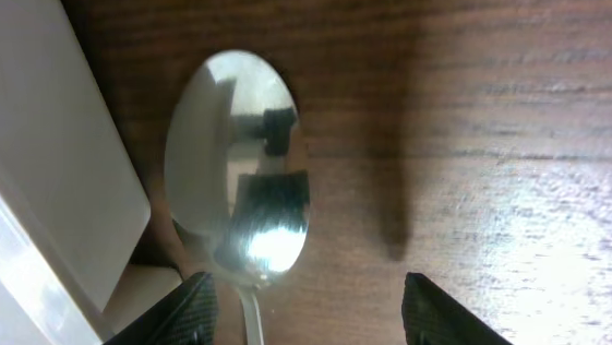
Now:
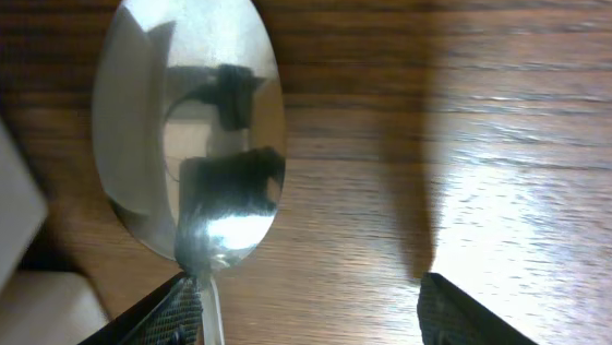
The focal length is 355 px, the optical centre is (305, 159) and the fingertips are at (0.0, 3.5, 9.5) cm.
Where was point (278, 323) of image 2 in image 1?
[296, 312]
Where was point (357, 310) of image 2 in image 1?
[359, 299]
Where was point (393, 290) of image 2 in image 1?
[388, 281]
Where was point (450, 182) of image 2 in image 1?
[433, 176]
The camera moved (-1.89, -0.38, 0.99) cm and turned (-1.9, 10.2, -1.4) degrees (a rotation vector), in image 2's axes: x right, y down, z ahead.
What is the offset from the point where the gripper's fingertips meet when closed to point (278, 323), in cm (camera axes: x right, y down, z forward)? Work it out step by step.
Same point in image 1: (296, 312)
Lens distortion: small
Corrected for the turn = (296, 312) rotated by (1.9, -10.2, 1.4) degrees = (229, 300)
Parallax in x = 229 - 278 = -49 px
Pixels from centre = 229 - 305 = -76 px
Depth = (focal length × move right - pixels from centre × move ahead) / parallax = (355 × (-1.89) - (-76) × 0.99) / (-49) = (-670.95 - (-75.24)) / (-49) = -595.71 / (-49) = 12.2 cm
Right of the camera = (x - centre x) × depth / focal length = (278 - 305) × 12.2 / 355 = -0.9 cm
Down from the camera = (y - centre y) × depth / focal length = (323 - 159) × 12.2 / 355 = 5.6 cm
From the fingertips = (right, down, depth) - fingertips = (-0.9, 5.6, 12.2) - (0.0, 3.5, 9.5) = (-0.9, 2.1, 2.7) cm
Between the fingers? no
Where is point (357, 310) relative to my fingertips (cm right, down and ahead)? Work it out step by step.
Same point in image 1: (359, 299)
Lens distortion: small
Corrected for the turn = (359, 299) rotated by (1.9, -10.2, 1.4) degrees = (292, 285)
Parallax in x = 292 - 357 = -65 px
Pixels from centre = 292 - 305 = -13 px
Depth = (focal length × move right - pixels from centre × move ahead) / parallax = (355 × (-1.89) - (-13) × 0.99) / (-65) = (-670.95 - (-12.87)) / (-65) = -658.08 / (-65) = 10.1 cm
Right of the camera = (x - centre x) × depth / focal length = (357 - 305) × 10.1 / 355 = 1.5 cm
Down from the camera = (y - centre y) × depth / focal length = (310 - 159) × 10.1 / 355 = 4.3 cm
From the fingertips = (right, down, depth) - fingertips = (1.5, 4.3, 10.1) - (0.0, 3.5, 9.5) = (1.5, 0.8, 0.6) cm
Between the fingers? maybe
